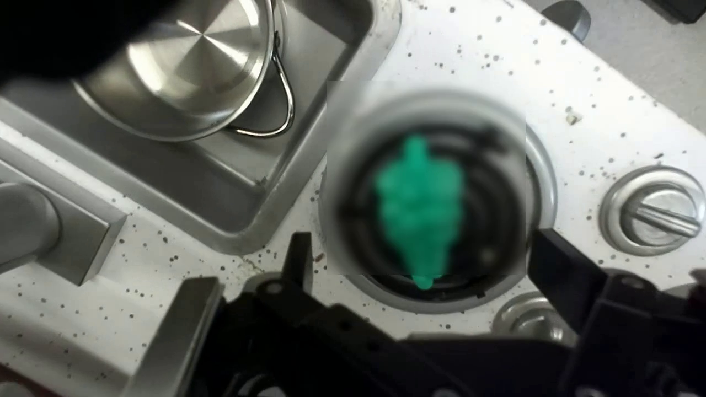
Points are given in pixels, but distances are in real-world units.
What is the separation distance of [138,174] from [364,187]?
14.7 centimetres

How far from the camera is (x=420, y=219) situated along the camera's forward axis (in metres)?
0.179

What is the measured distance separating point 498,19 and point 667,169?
0.121 meters

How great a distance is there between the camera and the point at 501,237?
216 mm

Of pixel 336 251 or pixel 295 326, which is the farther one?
pixel 336 251

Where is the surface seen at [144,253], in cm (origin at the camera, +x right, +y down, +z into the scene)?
(-13.6, 3.5, 26.5)

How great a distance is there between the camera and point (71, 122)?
0.856 feet

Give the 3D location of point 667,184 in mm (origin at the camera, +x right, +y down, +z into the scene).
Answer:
(168, -8, 217)

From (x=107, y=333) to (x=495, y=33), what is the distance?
0.313 metres

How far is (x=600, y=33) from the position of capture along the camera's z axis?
0.705m

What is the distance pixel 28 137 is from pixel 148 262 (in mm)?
105

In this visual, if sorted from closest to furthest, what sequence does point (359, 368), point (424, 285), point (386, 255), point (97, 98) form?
point (359, 368)
point (424, 285)
point (386, 255)
point (97, 98)

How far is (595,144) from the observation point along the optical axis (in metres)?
0.218

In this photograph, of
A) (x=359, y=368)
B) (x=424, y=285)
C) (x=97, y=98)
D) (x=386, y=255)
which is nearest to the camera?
(x=359, y=368)

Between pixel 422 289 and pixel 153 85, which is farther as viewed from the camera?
pixel 153 85

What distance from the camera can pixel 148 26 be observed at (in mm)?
264

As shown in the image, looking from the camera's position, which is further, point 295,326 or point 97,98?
point 97,98

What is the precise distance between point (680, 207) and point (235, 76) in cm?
27.1

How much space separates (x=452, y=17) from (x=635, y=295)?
15.4 centimetres

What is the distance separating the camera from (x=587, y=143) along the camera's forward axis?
0.715 feet

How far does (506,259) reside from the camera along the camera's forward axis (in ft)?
0.715

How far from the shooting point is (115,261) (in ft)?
0.881

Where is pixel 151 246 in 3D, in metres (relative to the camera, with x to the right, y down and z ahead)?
(-0.131, 0.031, 0.264)
